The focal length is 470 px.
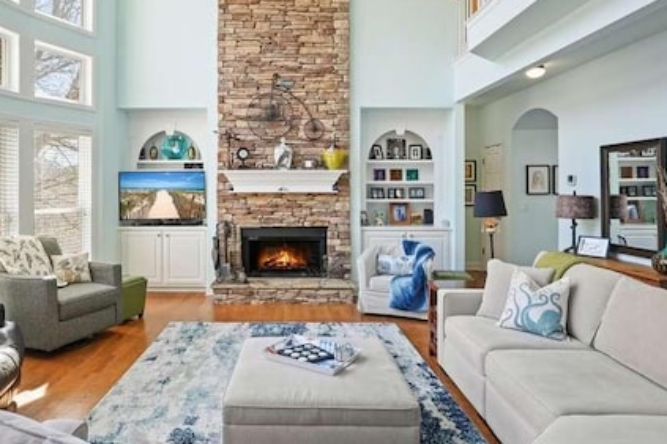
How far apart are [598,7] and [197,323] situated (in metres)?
4.31

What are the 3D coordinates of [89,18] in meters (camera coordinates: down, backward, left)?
(-2.51, -5.34, 3.00)

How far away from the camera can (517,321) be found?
10.2 ft

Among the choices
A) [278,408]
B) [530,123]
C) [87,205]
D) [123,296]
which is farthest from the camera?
[530,123]

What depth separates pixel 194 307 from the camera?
17.7 feet

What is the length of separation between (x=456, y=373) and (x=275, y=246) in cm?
354

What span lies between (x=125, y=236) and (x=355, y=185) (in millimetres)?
3185

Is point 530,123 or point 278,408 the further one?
point 530,123

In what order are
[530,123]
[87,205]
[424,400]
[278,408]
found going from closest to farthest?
[278,408]
[424,400]
[87,205]
[530,123]

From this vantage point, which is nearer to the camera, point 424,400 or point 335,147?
point 424,400

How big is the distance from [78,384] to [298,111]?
4182 mm

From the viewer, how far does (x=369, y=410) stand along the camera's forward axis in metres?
2.09

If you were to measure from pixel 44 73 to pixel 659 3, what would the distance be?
18.5 ft

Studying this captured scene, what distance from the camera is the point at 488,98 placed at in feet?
22.9

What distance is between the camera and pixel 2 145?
4.33 m

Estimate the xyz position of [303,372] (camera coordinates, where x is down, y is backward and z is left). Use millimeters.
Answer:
(751, -2375, 161)

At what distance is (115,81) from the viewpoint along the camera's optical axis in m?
5.88

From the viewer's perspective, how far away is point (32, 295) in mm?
3573

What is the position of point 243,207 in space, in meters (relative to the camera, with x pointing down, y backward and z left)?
(-0.20, -6.11, 1.21)

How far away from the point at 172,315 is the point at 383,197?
3.29 metres

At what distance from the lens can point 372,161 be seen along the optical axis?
666 centimetres

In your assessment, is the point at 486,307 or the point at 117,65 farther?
the point at 117,65

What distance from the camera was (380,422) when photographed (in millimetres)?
2092
